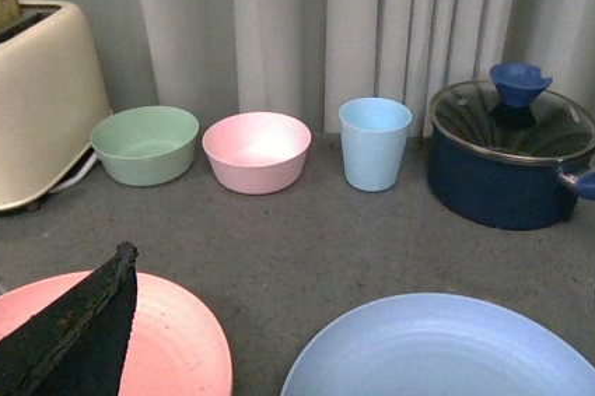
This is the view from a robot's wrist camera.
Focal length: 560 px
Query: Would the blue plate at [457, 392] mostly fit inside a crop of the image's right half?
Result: Yes
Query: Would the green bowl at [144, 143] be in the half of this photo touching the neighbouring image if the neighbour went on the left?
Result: Yes
